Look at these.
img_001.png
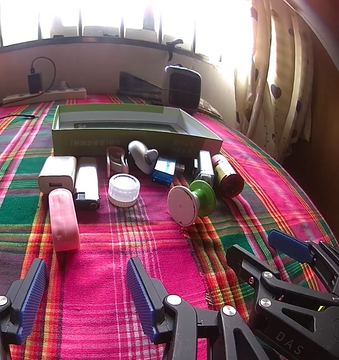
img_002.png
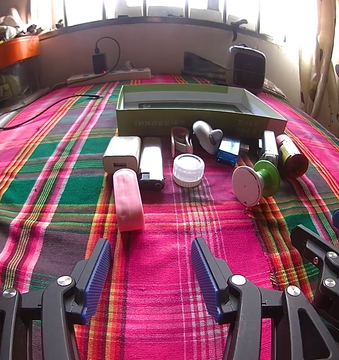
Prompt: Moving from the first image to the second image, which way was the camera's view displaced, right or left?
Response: left

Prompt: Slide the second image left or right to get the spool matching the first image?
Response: left

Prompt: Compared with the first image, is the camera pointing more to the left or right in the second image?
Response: left

